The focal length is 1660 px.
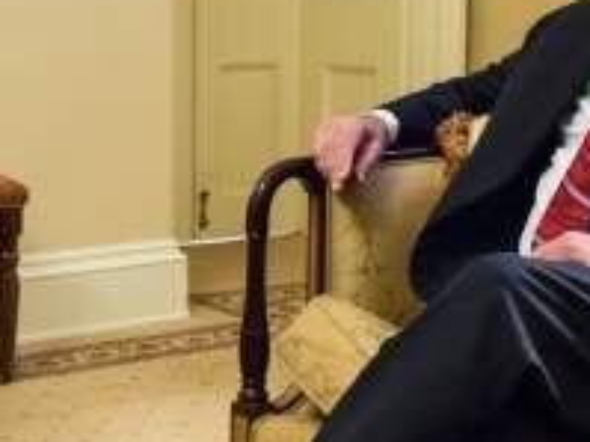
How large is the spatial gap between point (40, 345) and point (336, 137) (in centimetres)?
170

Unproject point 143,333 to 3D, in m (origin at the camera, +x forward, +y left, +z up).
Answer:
(4.00, 0.36, -0.27)

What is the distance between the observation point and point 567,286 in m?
1.88

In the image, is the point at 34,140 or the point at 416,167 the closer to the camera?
the point at 416,167

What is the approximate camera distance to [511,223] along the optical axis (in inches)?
92.7

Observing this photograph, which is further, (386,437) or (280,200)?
(280,200)

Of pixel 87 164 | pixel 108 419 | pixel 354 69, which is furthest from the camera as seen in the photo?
pixel 354 69

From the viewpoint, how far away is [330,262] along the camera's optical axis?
2416mm

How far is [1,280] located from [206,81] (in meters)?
1.73

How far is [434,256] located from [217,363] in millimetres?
1514

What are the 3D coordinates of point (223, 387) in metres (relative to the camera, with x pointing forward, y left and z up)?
(3.57, 0.15, -0.35)

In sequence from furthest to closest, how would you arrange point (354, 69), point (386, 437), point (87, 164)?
1. point (354, 69)
2. point (87, 164)
3. point (386, 437)

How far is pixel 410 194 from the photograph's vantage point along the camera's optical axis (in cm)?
243

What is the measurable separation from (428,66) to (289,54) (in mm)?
725

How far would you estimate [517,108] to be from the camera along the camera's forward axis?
2.37 meters

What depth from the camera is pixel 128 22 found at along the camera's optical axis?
13.0ft

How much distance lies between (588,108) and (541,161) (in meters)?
0.10

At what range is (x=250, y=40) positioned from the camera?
5.18 metres

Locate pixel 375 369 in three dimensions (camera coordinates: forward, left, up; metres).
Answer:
(1.89, -0.09, -0.17)

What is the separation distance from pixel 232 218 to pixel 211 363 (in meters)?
1.54

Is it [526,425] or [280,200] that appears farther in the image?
[280,200]

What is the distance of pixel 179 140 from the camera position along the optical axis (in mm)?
5062

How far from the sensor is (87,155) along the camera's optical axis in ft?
13.0
